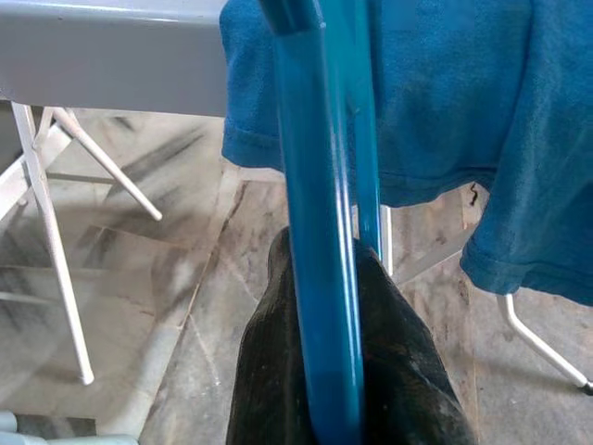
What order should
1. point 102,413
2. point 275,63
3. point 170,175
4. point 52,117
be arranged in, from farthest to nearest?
1. point 170,175
2. point 102,413
3. point 52,117
4. point 275,63

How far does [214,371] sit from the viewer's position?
764 millimetres

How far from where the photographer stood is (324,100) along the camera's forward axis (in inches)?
1.94

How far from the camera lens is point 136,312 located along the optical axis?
0.840 metres

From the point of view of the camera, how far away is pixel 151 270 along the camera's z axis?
90.0cm

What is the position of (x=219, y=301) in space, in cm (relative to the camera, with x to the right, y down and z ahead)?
(-18.4, 18.2, 85.2)

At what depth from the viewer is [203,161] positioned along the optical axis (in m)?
1.110

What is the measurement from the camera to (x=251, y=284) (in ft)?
2.868

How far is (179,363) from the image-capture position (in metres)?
0.774

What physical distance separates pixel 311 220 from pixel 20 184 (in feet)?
2.278

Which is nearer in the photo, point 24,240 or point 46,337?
point 46,337

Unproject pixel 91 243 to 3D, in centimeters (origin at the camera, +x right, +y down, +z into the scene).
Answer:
(-53.1, 5.4, 94.7)

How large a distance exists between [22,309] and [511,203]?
1037mm

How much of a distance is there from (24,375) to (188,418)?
369 mm

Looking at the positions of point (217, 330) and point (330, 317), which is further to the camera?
point (217, 330)

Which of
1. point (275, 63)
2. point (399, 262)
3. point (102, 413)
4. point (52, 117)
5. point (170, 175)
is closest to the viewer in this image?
point (275, 63)

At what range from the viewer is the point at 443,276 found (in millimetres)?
883

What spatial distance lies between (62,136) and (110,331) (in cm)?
42.5

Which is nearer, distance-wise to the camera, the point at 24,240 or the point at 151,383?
the point at 151,383

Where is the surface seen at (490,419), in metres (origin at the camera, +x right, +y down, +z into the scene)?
(0.358, 0.372, 0.701)

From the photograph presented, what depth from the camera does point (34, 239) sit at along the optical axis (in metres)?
0.963

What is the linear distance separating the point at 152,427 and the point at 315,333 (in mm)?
804

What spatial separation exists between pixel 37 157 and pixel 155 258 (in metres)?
0.393
